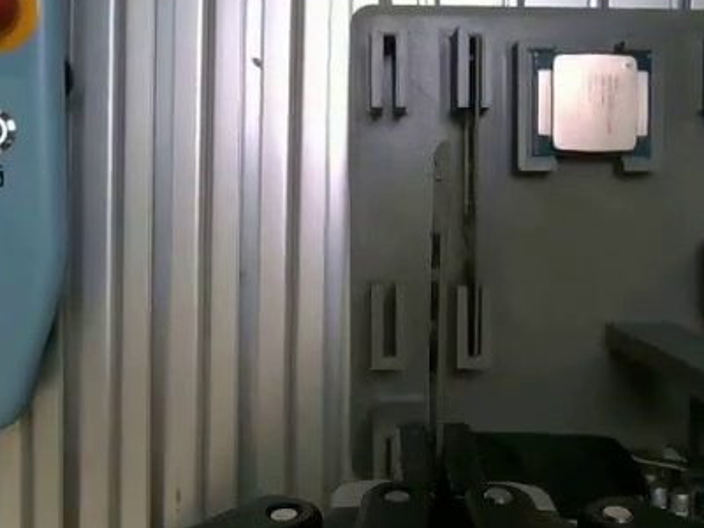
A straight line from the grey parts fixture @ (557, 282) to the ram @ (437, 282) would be 0.057 m long.
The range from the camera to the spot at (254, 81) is 0.319 m.
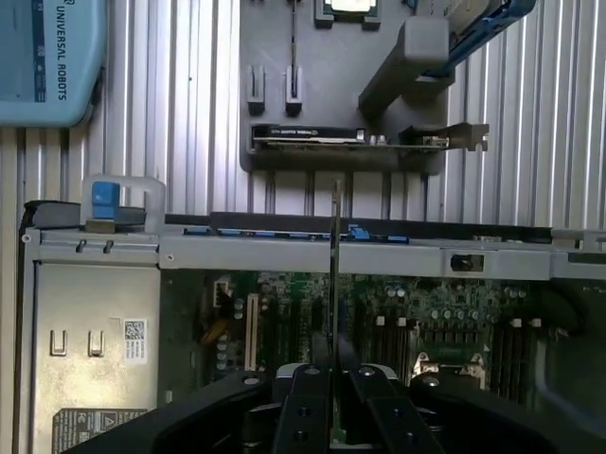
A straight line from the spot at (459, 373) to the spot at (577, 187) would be 0.238 m long.
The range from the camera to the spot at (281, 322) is 0.359 m.
